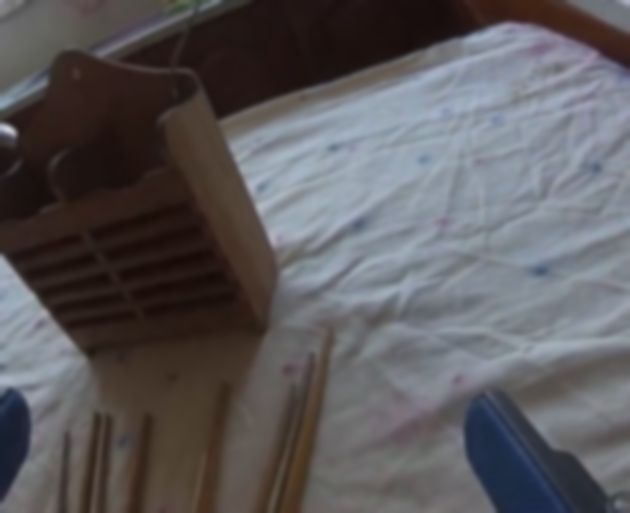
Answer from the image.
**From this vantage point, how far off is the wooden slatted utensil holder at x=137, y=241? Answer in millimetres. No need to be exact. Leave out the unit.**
282

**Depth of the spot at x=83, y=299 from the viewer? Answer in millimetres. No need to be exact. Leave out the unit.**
315

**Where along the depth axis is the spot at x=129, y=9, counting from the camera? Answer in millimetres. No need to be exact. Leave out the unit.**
1613

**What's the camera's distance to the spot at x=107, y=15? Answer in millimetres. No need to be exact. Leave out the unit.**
1619

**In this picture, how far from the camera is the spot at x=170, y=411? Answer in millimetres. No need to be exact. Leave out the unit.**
289

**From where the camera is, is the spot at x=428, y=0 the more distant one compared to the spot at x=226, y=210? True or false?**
True.

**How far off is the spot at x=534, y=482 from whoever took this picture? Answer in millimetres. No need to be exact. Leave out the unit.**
83

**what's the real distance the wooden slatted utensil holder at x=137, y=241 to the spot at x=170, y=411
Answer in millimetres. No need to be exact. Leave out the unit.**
98

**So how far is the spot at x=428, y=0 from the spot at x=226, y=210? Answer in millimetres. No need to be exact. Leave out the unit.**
1102

